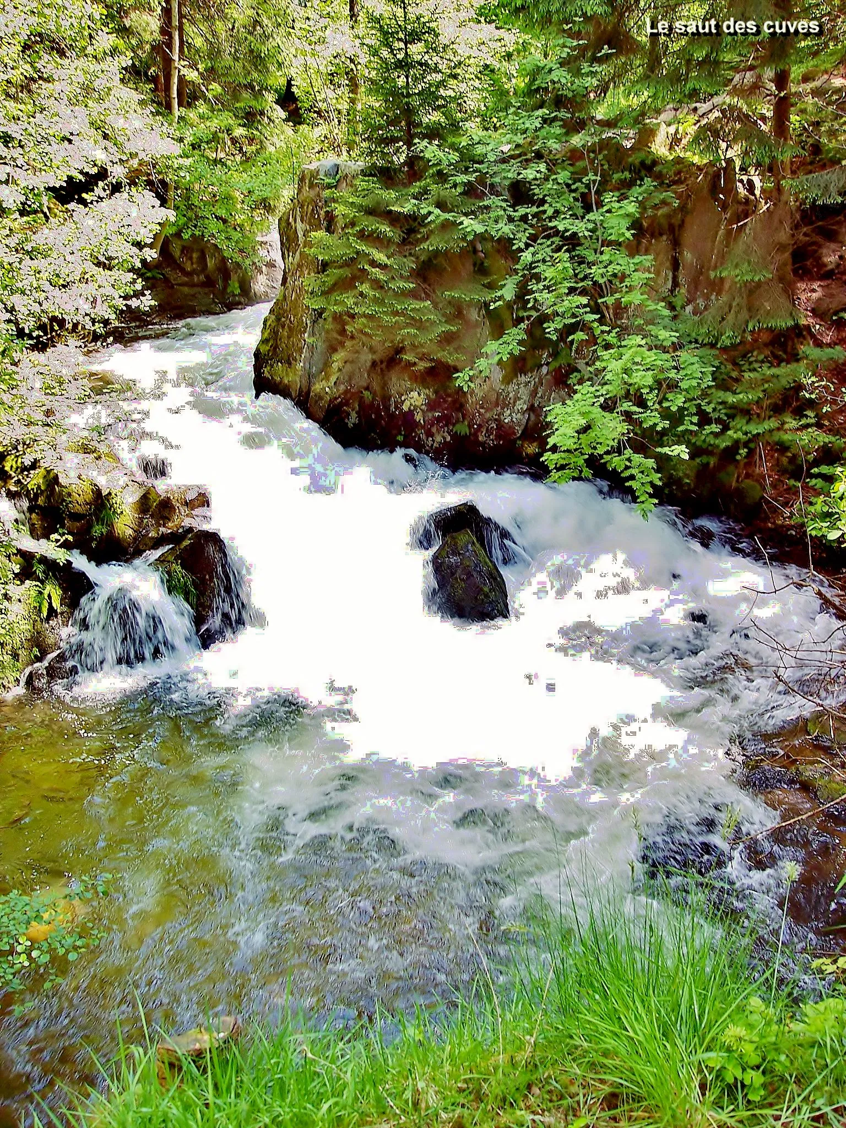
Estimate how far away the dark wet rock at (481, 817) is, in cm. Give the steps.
Edges: (456, 818), (508, 818)
Actual size ≈ 35.2 cm
Size in the image = 508 − 456 = 52 px
Focal length ≈ 650 px
Depth = focal length × actual size / size in the image = 650 × 35.2 / 52 = 440.0 cm
